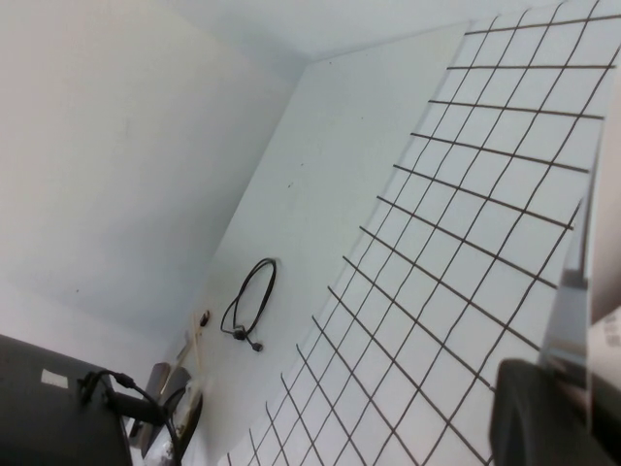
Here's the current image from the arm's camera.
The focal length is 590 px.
Operator: Tell me how far into the scene the spot at pixel <600, 436> sits, measured from the camera. Measure in millimeters. Number only.
Robot: 94
Operator: So how far away from us is the spot at pixel <561, 198> in this picture (millimeters)? Number only.
Robot: 420
Operator: Pick the nearer of the spot at pixel <385, 197> and the spot at pixel <60, 261>.
Robot: spot at pixel <385, 197>
Operator: Find which of the spot at pixel <52, 427> and the spot at pixel <43, 150> lies farther from the camera.
Robot: spot at pixel <43, 150>
Operator: Is the spot at pixel <16, 188> less than 900 mm out from the lens?
Robot: no
Operator: Distance between the spot at pixel <43, 150> and the spot at pixel <561, 198> please
Measure in millimeters. Number only.
Robot: 1114
